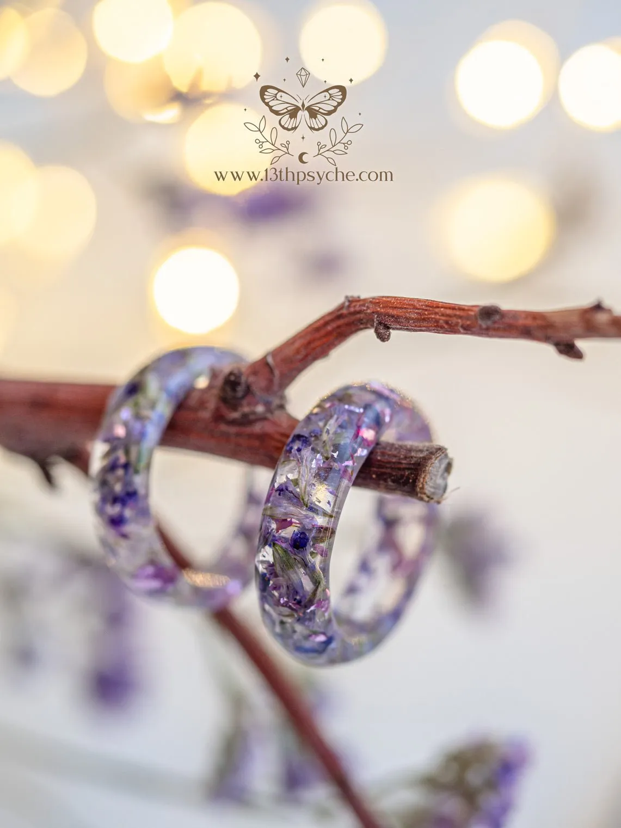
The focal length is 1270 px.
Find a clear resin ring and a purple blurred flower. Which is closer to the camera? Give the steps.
Clear resin ring: at (318, 521), depth: about 9.1 cm
Purple blurred flower: at (112, 642), depth: about 15.7 cm
Compare the depths: 9.1 < 15.7
Closer: clear resin ring
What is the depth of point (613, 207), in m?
0.15
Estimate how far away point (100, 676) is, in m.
0.16
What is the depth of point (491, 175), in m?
0.14
